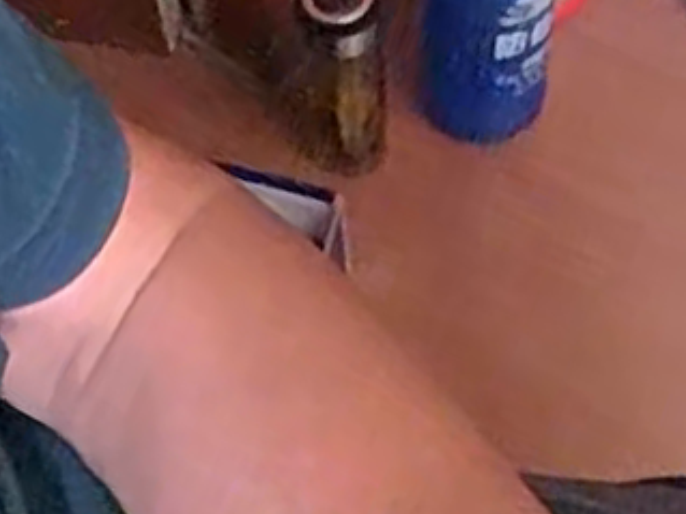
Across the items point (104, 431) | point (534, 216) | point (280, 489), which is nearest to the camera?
point (280, 489)

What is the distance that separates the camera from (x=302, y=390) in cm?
33.1

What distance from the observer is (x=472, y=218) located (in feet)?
3.414

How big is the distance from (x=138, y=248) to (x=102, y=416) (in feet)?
0.156

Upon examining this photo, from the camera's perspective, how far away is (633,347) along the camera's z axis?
1.007 metres

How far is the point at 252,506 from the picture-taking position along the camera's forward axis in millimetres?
326

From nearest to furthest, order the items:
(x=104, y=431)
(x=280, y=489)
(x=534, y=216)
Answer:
1. (x=280, y=489)
2. (x=104, y=431)
3. (x=534, y=216)

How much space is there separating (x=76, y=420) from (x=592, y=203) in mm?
748

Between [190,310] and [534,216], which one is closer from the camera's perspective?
[190,310]

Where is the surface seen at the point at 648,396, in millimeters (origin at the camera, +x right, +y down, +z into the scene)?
(238, 109, 993)

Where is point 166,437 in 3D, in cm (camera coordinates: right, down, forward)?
(-4.7, 4.8, 34.1)

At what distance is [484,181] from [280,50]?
0.200m

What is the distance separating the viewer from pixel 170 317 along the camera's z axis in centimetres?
34.2

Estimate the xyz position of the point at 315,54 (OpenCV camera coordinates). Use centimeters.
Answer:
(-2.3, -16.3, 101.9)

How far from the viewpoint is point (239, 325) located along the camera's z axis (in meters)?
0.340

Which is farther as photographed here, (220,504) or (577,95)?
(577,95)

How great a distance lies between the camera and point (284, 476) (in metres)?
0.321

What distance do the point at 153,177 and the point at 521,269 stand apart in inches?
27.83

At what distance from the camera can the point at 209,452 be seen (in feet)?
1.096

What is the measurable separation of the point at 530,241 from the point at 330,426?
2.382 feet

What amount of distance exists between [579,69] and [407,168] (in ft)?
0.636

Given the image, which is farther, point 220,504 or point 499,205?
point 499,205

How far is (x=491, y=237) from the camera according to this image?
1039 mm
